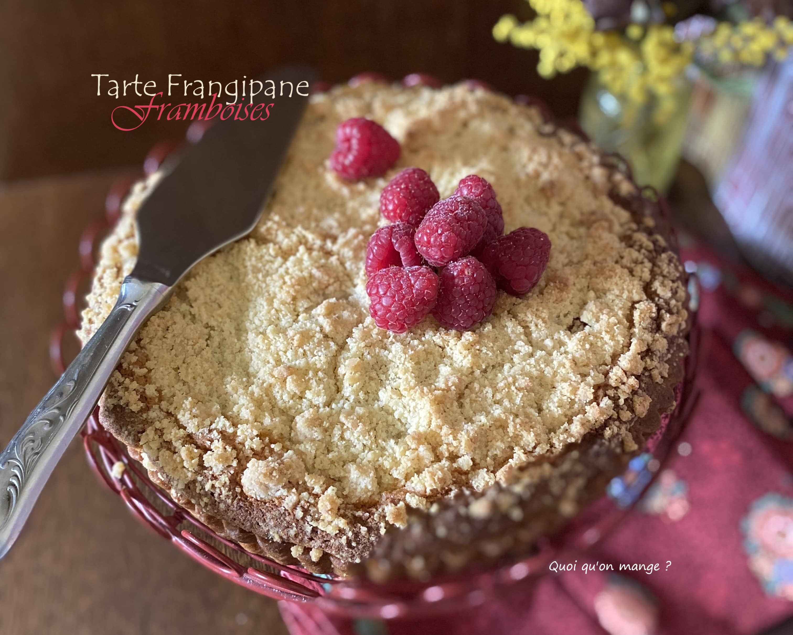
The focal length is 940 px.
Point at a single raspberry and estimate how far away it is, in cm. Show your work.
Pixel: (488, 205)
Edge pixels: (472, 174), (494, 240)
Apparent size = sqrt((494 - 472)^2 + (240 - 174)^2) = 70 px
Real size: about 2.5 cm
Depth = focal length * real size / apparent size = 940 * 2.5 / 70 = 33.6 cm
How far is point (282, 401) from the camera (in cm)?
33.2
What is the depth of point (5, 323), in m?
0.486
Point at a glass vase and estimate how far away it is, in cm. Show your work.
Pixel: (637, 130)
Edge pixels: (582, 95), (679, 156)
Apparent size = sqrt((679 - 582)^2 + (156 - 95)^2) = 115 px
Real size: about 6.3 cm
Depth = focal length * real size / apparent size = 940 * 6.3 / 115 = 51.5 cm
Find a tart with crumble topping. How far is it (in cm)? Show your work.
Pixel: (427, 388)
Edge pixels: (122, 440), (674, 260)
Apparent size = sqrt((674 - 122)^2 + (440 - 260)^2) = 581 px
Real size: about 20.9 cm
Depth = focal length * real size / apparent size = 940 * 20.9 / 581 = 33.8 cm
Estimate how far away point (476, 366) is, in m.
0.334
